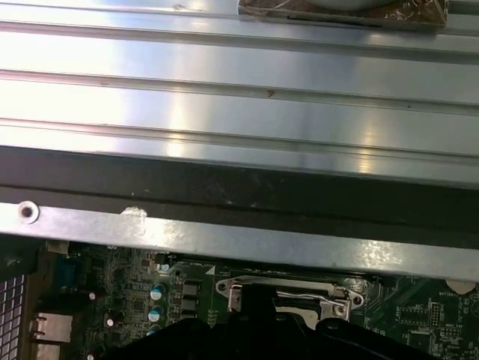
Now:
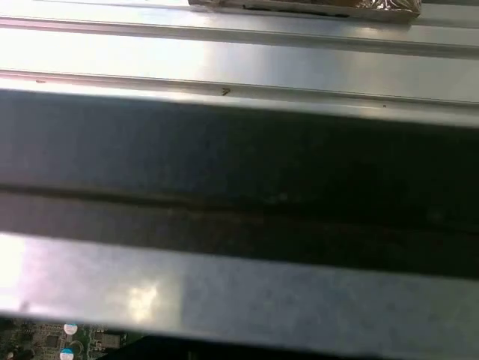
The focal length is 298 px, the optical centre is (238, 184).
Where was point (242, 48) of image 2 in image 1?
[287, 55]
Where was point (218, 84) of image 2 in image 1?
[265, 88]
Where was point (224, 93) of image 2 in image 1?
[269, 95]
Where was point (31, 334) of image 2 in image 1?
[121, 299]
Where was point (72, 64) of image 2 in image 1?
[137, 69]
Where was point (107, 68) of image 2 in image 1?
[167, 73]
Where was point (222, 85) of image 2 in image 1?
[268, 88]
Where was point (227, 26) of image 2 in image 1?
[273, 35]
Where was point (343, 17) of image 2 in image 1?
[377, 27]
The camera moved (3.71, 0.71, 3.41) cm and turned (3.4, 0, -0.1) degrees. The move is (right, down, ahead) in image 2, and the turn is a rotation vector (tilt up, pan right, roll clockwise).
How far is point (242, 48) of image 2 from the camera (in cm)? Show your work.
Match in image 1: (287, 55)
Lens distortion: small
Corrected for the turn = (287, 55) rotated by (-3.4, 0, 0.1) degrees = (286, 76)
Parallax in x = 286 - 242 = 44 px
Pixels from centre = 286 - 238 = 48 px
Depth = (focal length × move right - pixels from centre × move ahead) / parallax = (298 × 3.71 - 48 × 3.41) / 44 = (1105.58 - 163.68) / 44 = 941.9 / 44 = 21.4 cm
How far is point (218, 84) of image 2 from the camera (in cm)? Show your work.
Match in image 1: (265, 88)
Lens distortion: small
Corrected for the turn = (265, 88) rotated by (-3.4, 0, 0.1) degrees = (265, 107)
Parallax in x = 265 - 218 = 47 px
Pixels from centre = 265 - 238 = 27 px
Depth = (focal length × move right - pixels from centre × move ahead) / parallax = (298 × 3.71 - 27 × 3.41) / 47 = (1105.58 - 92.07) / 47 = 1013.51 / 47 = 21.6 cm
